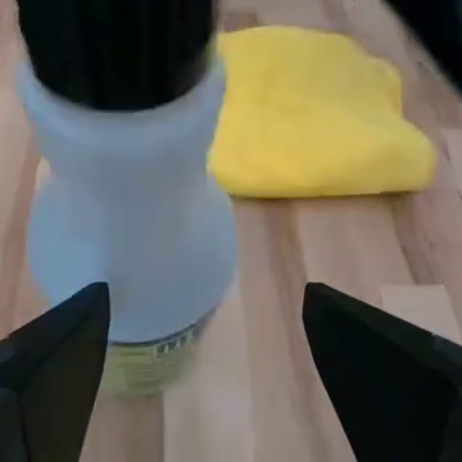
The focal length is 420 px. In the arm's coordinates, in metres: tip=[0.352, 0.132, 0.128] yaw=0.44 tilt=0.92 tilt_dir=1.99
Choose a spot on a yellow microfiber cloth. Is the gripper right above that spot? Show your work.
Yellow microfiber cloth: at (316, 139)
Where the gripper would land: (185, 402)
Offset right in the image ≈ 0.092 m
Offset up in the image ≈ 0.170 m
Image right, in the arm's axes = (cos(yaw), sin(yaw)) = (cos(0.44), sin(0.44)) = (0.905, 0.426)
Image up, in the arm's axes = (-sin(yaw), cos(yaw)) = (-0.426, 0.905)
Move = offset right * image right + offset up * image up = 0.092 * (0.905, 0.426) + 0.170 * (-0.426, 0.905) = (0.011, 0.193) m
Goal = tip + move = (0.352, 0.132) + (0.011, 0.193) = (0.363, 0.325) m
Distance to move = sqrt(0.011^2 + 0.193^2) = 0.193 m
Lined up (within 0.02 m)? 0.193 >= 0.02, so no
